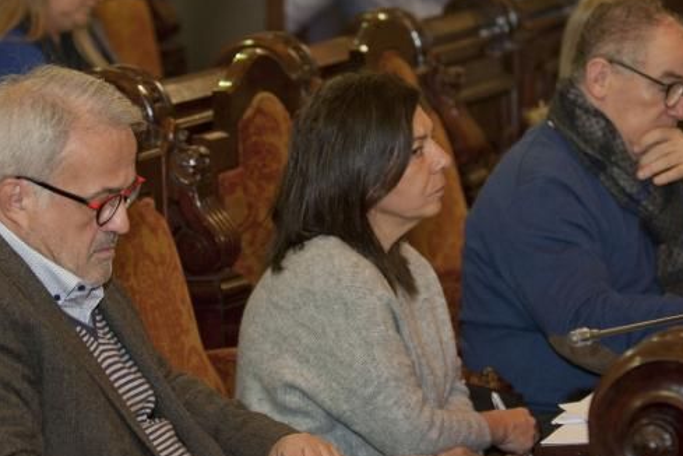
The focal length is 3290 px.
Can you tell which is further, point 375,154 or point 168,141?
point 168,141

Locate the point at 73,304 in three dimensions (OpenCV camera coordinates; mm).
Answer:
(-341, 97, 4192)

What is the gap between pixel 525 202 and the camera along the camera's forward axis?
17.9ft

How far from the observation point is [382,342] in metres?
4.63

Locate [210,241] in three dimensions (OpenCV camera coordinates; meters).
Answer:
(-0.23, 0.02, 5.72)

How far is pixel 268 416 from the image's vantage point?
15.2ft

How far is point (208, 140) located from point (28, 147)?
2.03m

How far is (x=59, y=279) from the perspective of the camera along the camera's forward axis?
4136mm

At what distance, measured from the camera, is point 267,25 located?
11.9 m

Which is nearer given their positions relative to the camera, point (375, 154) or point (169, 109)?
point (375, 154)

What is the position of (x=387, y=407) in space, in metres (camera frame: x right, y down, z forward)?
(0.06, 0.25, 4.60)

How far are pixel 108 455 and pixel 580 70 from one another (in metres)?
1.87

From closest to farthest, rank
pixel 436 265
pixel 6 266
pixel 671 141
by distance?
pixel 6 266 < pixel 671 141 < pixel 436 265

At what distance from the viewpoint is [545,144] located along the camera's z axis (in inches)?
220

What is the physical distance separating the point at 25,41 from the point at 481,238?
88.8 inches

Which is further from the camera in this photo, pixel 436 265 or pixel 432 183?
pixel 436 265

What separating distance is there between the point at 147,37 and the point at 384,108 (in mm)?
5364

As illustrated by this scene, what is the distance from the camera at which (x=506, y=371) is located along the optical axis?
5.51 m

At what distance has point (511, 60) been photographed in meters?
9.52

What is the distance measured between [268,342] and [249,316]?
0.07 m

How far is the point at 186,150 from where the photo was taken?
5659mm

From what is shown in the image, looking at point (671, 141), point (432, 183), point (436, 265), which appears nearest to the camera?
point (432, 183)

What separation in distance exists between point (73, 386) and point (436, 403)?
3.21 feet
